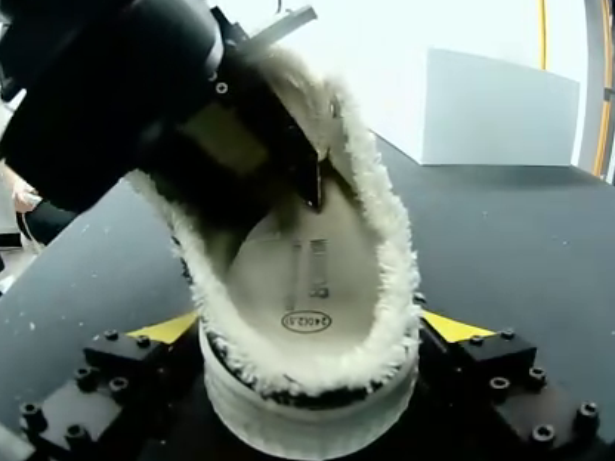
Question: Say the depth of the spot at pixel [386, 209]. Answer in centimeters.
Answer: 10.3 centimeters

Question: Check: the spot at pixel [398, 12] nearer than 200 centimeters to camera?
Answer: yes

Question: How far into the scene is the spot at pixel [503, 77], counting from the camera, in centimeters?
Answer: 29.5 centimeters

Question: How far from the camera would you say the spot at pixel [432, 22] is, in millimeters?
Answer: 997 millimeters

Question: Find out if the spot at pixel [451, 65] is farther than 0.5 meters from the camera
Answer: no

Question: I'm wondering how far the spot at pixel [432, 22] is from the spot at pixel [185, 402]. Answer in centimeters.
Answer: 140.1 centimeters

